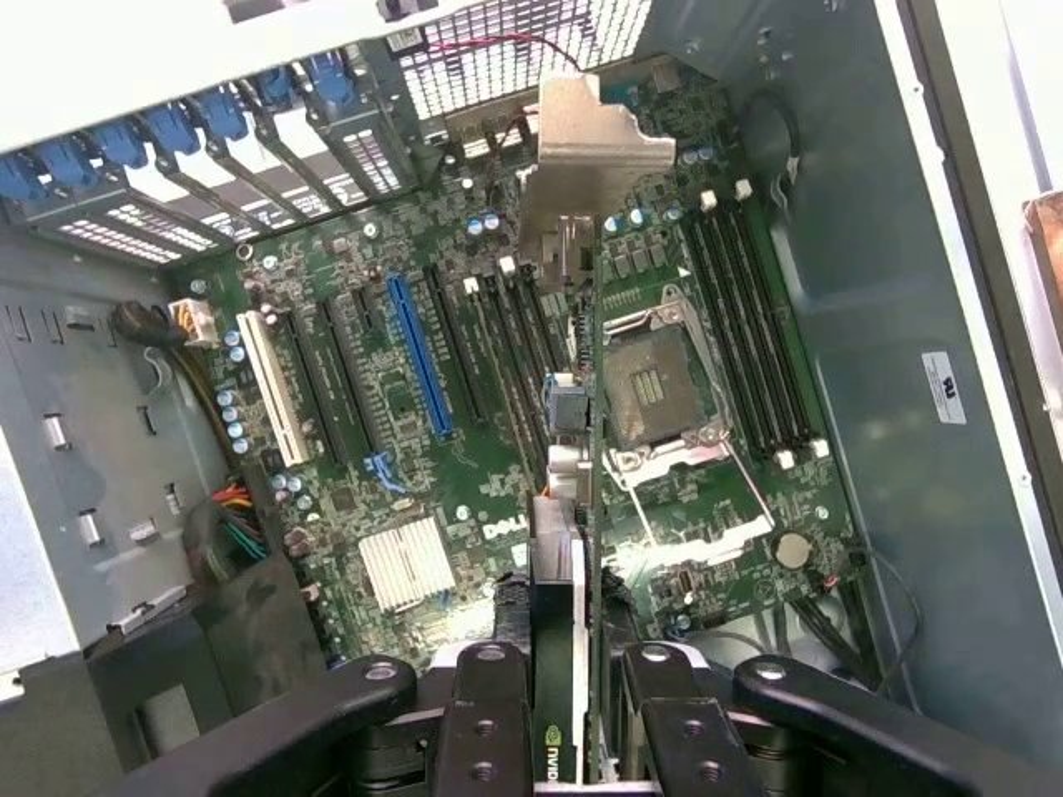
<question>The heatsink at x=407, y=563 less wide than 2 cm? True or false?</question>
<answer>False</answer>
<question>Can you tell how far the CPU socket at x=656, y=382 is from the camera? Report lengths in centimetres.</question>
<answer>36.6</answer>
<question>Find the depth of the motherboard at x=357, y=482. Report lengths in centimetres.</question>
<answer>36.4</answer>
